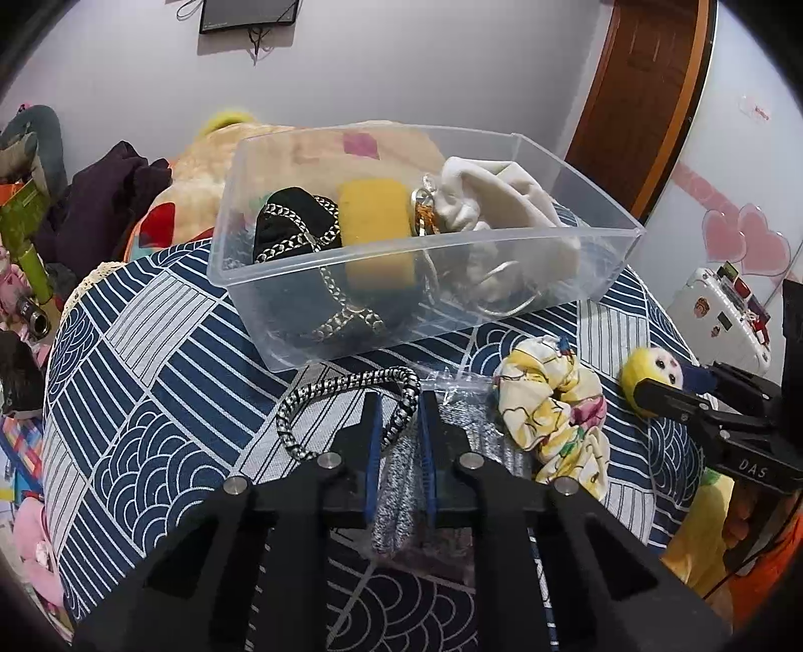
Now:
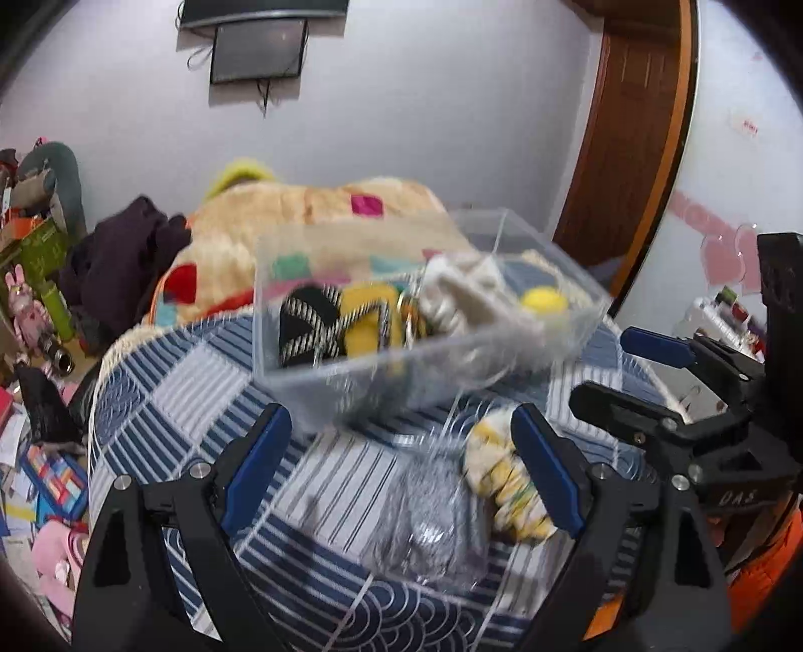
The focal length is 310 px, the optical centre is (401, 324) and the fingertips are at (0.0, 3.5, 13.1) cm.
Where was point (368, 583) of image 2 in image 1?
[367, 577]
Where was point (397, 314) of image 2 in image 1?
[409, 209]
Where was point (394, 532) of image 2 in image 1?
[401, 503]
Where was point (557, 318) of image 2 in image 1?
[593, 237]
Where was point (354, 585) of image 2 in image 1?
[348, 578]
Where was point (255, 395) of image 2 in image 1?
[219, 326]
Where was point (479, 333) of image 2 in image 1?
[511, 233]
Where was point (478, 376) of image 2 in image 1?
[500, 304]
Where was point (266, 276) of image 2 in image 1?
[241, 186]
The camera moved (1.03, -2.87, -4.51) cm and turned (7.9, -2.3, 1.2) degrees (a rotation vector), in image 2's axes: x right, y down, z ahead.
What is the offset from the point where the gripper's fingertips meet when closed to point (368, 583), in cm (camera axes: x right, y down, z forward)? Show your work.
In image 1: (367, 577)
Lens distortion: too large to triangulate
Depth by eye ≈ 12.5 cm
Right of the camera ≈ -1.8 cm
Down from the camera ≈ 14.4 cm
From the fingertips = (right, down, depth) - fingertips = (-1.8, 14.4, 12.5) - (0.0, 3.5, 13.1) = (-1.8, 10.9, -0.6) cm
Is that point where the fingertips would close? no
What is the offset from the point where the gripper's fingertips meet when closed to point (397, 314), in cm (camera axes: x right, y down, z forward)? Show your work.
In image 1: (409, 209)
Lens distortion: too large to triangulate
Depth by eye ≈ 20.2 cm
Right of the camera = (x - centre x) × depth / focal length = (397 - 401) × 20.2 / 310 = -0.3 cm
Down from the camera = (y - centre y) × depth / focal length = (314 - 324) × 20.2 / 310 = -0.7 cm
From the fingertips = (right, down, depth) - fingertips = (-0.3, -0.7, 20.2) - (0.0, 3.5, 13.1) = (-0.3, -4.2, 7.1) cm
Is that point where the fingertips would close? no
